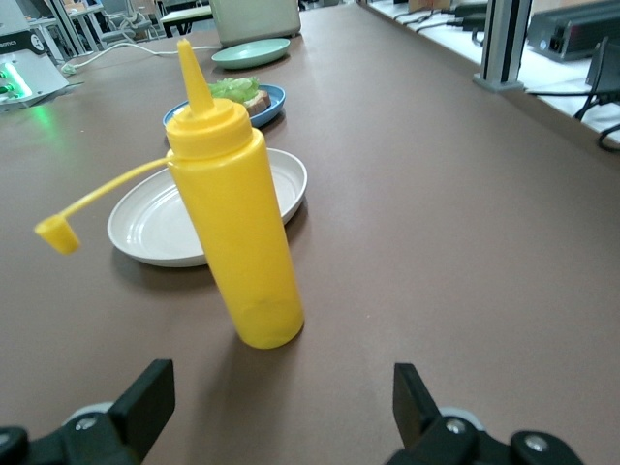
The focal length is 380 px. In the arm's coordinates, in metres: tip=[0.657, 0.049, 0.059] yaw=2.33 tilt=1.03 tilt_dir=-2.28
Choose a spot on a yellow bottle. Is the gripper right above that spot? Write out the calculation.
Yellow bottle: at (218, 160)
Spot straight below the gripper: (310, 426)
Gap right in the picture ≈ -0.015 m
Gap up in the picture ≈ 0.054 m
Picture right, in the arm's axes = (cos(yaw), sin(yaw)) = (cos(2.33), sin(2.33)) = (-0.688, 0.725)
Picture up, in the arm's axes = (-sin(yaw), cos(yaw)) = (-0.725, -0.688)
Move = gap right × picture right + gap up × picture up = -0.015 × (-0.688, 0.725) + 0.054 × (-0.725, -0.688) = (-0.029, -0.048) m
New position = tip + move = (0.657, 0.049) + (-0.029, -0.048) = (0.628, 0.001) m
Length of the move = √((-0.029)² + (-0.048)²) = 0.056 m
Lined up (within 0.02 m)? 0.056 ≥ 0.02, so no
